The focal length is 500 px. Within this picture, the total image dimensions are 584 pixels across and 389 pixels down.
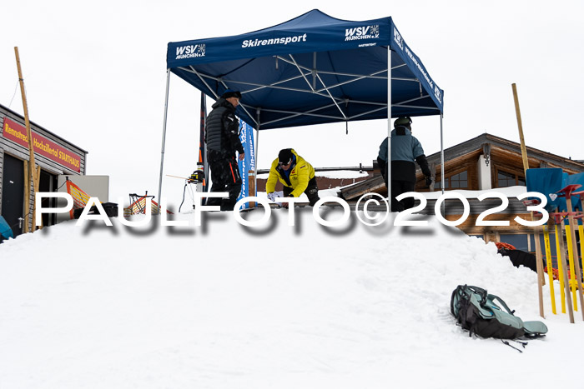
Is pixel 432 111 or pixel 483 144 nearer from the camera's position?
pixel 432 111

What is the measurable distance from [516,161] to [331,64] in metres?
8.23

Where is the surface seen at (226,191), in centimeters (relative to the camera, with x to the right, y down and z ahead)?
(-93, -5, 714)

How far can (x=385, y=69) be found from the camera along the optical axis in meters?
8.76

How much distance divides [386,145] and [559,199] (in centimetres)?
301

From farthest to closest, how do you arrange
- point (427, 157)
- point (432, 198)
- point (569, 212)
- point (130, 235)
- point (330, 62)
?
point (427, 157), point (432, 198), point (330, 62), point (130, 235), point (569, 212)

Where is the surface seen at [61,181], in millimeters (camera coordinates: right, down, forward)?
(-7943, -460, 17234)

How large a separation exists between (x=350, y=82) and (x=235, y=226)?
430 centimetres

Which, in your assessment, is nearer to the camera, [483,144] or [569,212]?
[569,212]

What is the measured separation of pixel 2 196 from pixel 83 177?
313 cm

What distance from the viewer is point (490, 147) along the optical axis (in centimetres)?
1441

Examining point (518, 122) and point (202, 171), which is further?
point (202, 171)

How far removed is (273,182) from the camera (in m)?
7.77

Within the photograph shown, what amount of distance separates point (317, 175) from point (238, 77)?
1295 cm

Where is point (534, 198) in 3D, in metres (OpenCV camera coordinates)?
(2.66, 0.05, 5.50)

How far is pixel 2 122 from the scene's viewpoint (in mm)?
13734

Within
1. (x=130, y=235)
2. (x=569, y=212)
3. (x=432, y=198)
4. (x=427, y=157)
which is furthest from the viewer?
(x=427, y=157)

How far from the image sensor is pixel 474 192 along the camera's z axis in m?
14.0

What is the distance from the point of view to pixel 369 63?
8.68 m

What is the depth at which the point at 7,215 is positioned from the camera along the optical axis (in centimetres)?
1418

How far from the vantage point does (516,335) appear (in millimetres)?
4340

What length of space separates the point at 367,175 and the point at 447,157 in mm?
6639

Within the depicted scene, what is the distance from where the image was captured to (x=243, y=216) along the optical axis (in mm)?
6621
